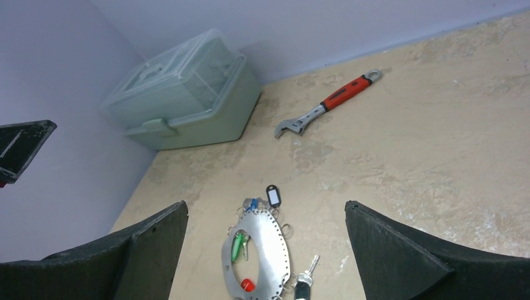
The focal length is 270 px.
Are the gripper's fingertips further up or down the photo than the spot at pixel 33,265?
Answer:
The gripper's fingertips are further up in the photo.
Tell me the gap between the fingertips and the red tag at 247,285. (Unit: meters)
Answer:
It's 0.325 m.
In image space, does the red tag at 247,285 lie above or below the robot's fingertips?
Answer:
The red tag at 247,285 appears below the robot's fingertips in the picture.
